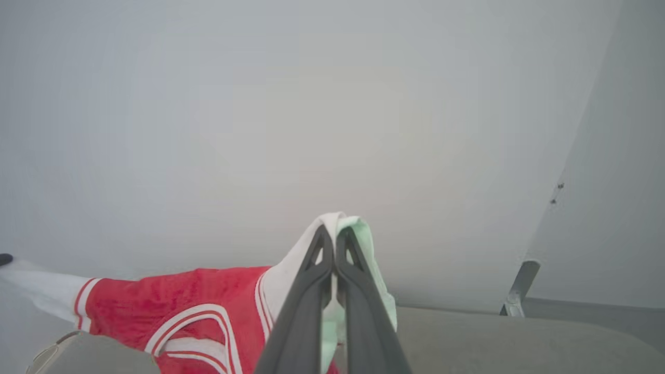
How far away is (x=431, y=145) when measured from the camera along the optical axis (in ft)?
1.28

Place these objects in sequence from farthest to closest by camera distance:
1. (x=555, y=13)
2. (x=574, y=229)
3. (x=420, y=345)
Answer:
(x=574, y=229) > (x=420, y=345) > (x=555, y=13)

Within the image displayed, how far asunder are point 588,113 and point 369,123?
31.1 centimetres

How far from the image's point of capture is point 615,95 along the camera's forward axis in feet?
1.09

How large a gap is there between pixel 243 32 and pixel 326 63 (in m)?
0.12

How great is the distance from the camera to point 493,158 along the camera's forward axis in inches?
15.61

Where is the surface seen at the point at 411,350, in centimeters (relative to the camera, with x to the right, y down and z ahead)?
(12.4, 25.5, 39.0)

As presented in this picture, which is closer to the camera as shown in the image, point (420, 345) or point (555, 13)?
point (555, 13)

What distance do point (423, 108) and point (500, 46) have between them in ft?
0.38

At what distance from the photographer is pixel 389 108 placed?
365mm

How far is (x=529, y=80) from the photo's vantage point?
0.33 metres

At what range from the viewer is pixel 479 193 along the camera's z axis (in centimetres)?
43.1

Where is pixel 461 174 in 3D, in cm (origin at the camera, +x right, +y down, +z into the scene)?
(21.1, -1.7, 41.4)

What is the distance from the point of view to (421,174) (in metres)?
0.42

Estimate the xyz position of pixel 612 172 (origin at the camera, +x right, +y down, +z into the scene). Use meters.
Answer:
(0.466, -0.020, 0.403)

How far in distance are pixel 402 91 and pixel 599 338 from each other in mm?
492

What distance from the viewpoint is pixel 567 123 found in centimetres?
35.5

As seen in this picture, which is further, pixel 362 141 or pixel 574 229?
pixel 574 229

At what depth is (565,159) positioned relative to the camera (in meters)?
0.39

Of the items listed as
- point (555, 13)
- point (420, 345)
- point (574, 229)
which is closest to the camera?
point (555, 13)

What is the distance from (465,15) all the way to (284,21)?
21.8 cm

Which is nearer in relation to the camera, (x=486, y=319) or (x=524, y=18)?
(x=524, y=18)

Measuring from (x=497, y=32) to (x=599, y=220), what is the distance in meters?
0.43
